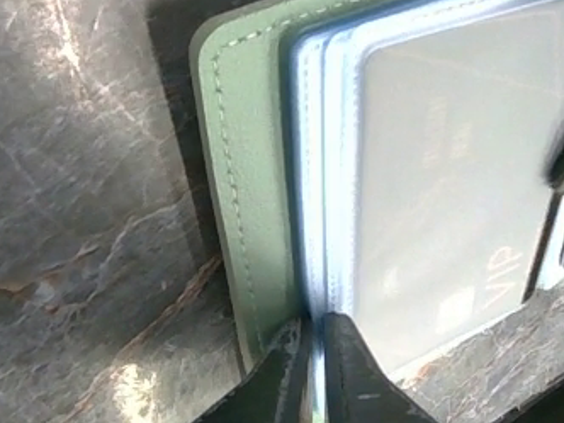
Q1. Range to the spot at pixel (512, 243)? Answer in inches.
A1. It's about 6.3 in away.

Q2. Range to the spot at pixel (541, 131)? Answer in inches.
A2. It's about 5.7 in away.

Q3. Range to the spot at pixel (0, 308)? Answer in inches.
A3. It's about 4.4 in away.

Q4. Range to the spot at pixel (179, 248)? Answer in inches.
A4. It's about 4.9 in away.

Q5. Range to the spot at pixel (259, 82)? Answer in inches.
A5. It's about 4.3 in away.

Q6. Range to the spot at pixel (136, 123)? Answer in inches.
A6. It's about 4.4 in away.

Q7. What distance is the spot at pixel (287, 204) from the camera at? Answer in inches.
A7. About 4.9 in.

